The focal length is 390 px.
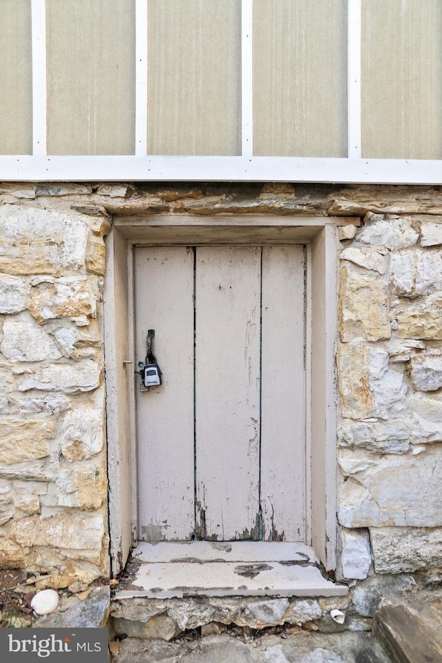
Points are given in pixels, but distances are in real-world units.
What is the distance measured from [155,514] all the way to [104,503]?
397mm

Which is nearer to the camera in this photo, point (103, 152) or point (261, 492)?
point (103, 152)

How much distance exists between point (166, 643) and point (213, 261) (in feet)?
5.51

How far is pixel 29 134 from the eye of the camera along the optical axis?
1.61 m

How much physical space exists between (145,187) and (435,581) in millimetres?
2075

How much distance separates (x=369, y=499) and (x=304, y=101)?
5.56 feet

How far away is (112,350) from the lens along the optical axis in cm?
166

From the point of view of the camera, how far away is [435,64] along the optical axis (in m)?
1.63

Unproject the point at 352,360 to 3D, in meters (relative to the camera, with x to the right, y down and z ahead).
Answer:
(0.55, 0.12, 1.62)

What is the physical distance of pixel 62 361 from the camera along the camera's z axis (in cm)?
159

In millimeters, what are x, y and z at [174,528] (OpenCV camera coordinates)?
(-235, 993, 1941)

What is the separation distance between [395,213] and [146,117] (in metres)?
1.12

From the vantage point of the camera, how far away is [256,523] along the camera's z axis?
1944 mm

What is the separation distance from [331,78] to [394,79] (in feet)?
0.89

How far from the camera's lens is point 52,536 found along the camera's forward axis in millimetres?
1594

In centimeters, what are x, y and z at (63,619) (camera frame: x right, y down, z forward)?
(-61, 112, 149)

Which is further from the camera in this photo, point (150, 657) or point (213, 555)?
point (213, 555)

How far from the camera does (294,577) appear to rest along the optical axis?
1.68 meters

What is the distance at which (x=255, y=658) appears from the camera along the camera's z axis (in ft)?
5.02

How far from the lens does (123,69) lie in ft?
5.21

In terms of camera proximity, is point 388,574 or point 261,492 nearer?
point 388,574
